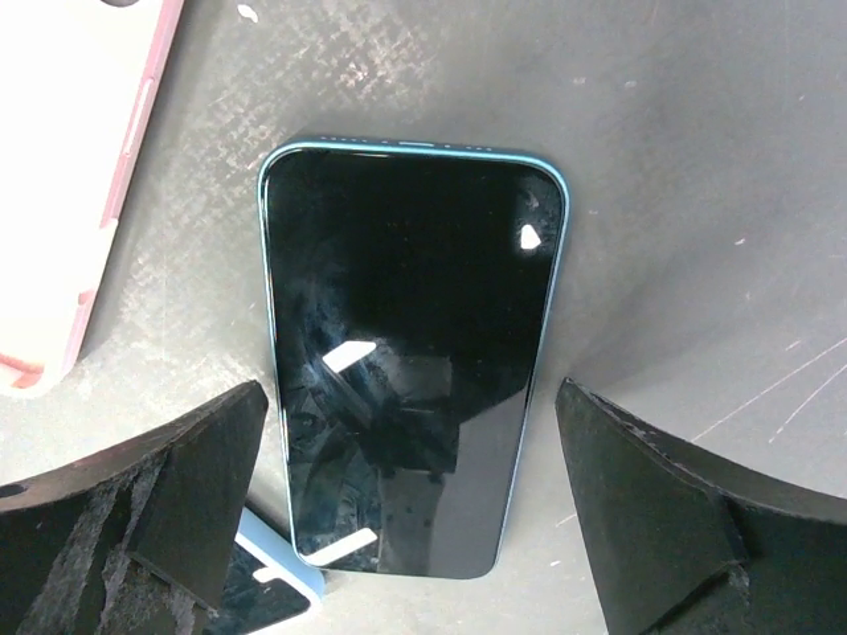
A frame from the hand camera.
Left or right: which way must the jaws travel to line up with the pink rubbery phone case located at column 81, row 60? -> Left.
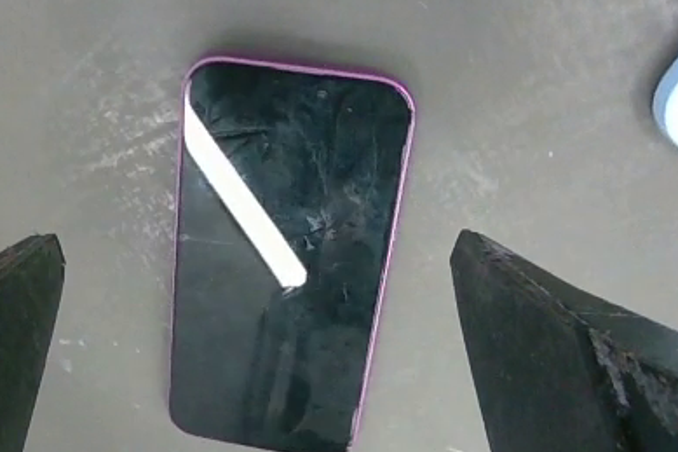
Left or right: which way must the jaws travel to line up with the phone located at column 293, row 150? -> Right.
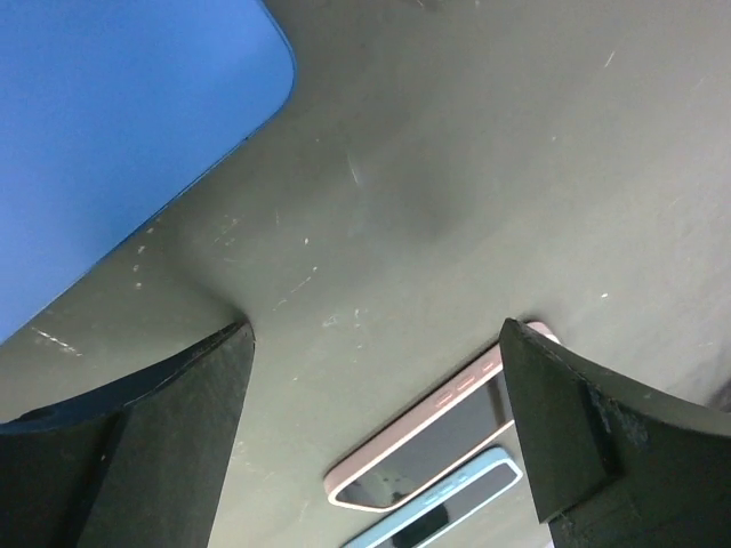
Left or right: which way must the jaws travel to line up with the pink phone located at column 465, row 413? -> Right.
